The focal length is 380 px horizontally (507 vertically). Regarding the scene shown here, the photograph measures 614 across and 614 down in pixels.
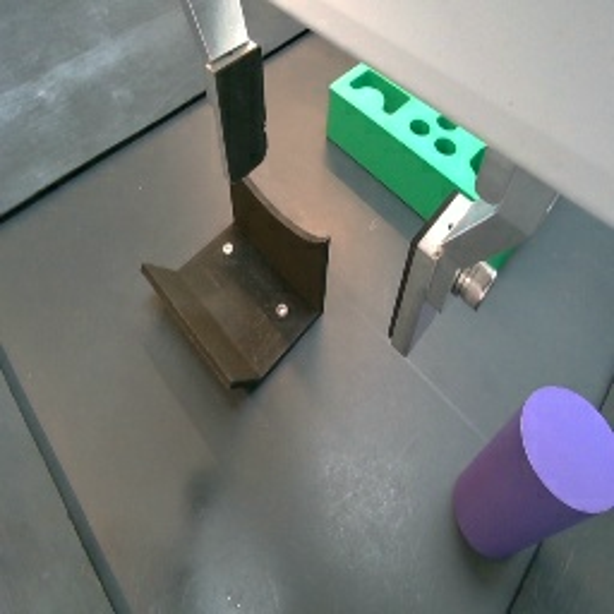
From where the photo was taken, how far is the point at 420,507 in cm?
27.0

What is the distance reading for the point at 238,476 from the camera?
0.912 ft

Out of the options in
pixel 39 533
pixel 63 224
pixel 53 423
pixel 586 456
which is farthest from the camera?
pixel 63 224

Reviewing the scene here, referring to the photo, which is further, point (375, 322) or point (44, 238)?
point (44, 238)

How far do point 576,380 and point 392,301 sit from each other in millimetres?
162

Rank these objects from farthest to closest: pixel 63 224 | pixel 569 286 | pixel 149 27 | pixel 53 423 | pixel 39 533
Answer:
1. pixel 149 27
2. pixel 63 224
3. pixel 569 286
4. pixel 53 423
5. pixel 39 533

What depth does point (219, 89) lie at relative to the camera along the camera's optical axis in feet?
0.44

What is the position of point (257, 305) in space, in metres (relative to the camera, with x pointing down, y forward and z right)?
(-0.001, 0.337, -0.038)

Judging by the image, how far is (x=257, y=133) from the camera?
153 millimetres

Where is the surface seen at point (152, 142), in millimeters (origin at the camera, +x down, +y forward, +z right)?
(-148, 446, -177)

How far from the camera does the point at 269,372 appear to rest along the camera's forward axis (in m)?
0.32

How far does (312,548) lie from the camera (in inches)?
10.13

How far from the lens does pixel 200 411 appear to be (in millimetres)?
299

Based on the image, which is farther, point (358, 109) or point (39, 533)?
point (358, 109)

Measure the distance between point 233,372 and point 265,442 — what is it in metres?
0.05

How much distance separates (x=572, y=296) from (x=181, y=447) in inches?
14.59

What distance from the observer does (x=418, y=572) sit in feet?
0.82

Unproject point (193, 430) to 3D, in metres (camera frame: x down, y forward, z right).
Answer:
(0.073, 0.292, -0.084)

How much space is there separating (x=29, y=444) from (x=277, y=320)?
199 mm

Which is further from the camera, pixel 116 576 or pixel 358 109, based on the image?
pixel 358 109

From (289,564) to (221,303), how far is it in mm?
171

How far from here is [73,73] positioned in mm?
413

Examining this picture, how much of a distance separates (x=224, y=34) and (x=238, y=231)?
0.815 ft
